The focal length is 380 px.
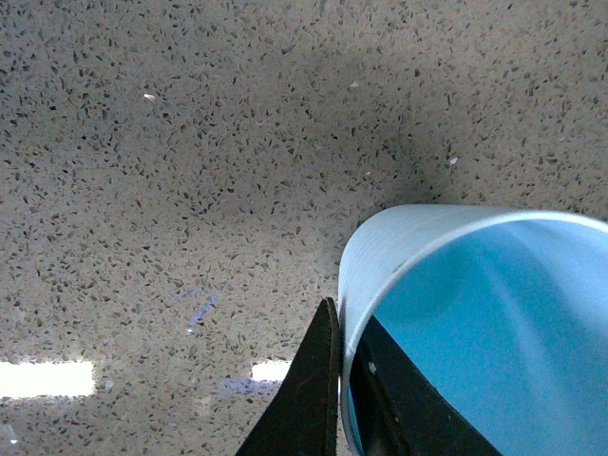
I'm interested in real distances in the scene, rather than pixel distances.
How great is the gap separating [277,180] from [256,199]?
0.012m

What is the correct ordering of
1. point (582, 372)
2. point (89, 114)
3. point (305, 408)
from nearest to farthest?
point (305, 408), point (582, 372), point (89, 114)

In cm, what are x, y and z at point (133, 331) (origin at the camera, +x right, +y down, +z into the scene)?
(-7.1, 4.1, 15.8)

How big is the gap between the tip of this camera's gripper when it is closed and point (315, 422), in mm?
43

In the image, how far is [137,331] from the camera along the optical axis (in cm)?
15.8

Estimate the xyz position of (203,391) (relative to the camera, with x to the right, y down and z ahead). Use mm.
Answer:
(-43, 69, 163)

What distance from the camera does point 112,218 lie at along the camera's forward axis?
0.498 feet

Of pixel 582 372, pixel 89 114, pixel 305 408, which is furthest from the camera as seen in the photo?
pixel 89 114

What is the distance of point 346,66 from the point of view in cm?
15.3

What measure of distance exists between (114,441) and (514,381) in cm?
16.1

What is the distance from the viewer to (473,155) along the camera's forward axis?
0.525ft

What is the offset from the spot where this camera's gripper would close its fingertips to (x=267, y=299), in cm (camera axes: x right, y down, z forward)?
(-2.4, 0.7, 5.9)

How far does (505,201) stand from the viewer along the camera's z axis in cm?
16.4

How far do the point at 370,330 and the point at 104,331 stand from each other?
0.406ft

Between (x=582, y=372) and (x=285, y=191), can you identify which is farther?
(x=285, y=191)

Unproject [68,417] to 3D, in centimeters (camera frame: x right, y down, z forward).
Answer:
(-10.0, 7.9, 16.0)

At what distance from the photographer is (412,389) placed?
0.221 ft

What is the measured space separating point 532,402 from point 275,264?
10.0 centimetres

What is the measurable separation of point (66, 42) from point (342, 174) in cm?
11.8

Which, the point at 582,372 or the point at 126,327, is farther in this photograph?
the point at 126,327

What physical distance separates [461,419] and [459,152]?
0.407ft

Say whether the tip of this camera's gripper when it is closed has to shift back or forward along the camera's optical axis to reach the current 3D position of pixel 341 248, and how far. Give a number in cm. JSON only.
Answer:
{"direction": "forward", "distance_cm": 5.9}

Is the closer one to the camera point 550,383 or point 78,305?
point 550,383

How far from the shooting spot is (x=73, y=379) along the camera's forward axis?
0.159 meters

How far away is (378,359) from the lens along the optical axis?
0.246 ft

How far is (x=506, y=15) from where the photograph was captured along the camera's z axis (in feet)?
0.506

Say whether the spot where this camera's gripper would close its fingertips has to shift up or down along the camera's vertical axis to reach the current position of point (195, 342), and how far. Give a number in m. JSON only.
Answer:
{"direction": "down", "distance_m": 0.025}
